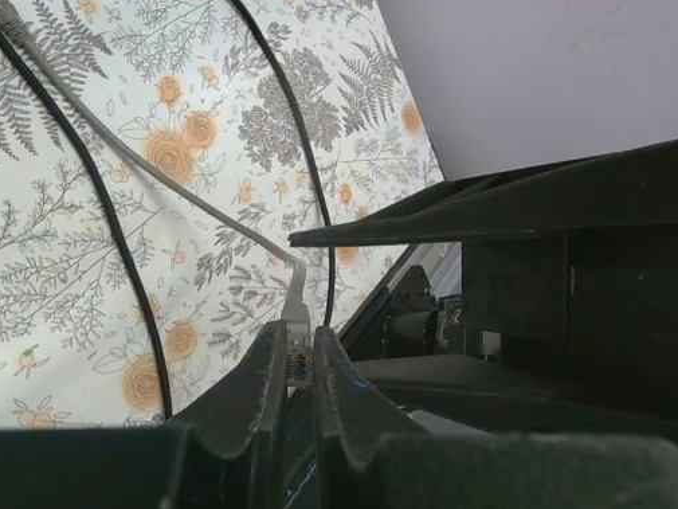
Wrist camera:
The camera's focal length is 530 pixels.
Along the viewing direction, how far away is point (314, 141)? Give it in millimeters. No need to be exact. 540 mm
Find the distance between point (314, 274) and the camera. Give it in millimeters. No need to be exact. 523 mm
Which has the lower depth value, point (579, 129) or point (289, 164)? point (289, 164)
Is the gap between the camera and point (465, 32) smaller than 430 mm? no
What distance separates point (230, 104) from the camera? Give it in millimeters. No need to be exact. 459 mm
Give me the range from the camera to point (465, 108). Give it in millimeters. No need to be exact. 709 mm
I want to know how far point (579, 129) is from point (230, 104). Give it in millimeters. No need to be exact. 432 mm
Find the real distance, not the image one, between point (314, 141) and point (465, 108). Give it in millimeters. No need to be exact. 266 mm
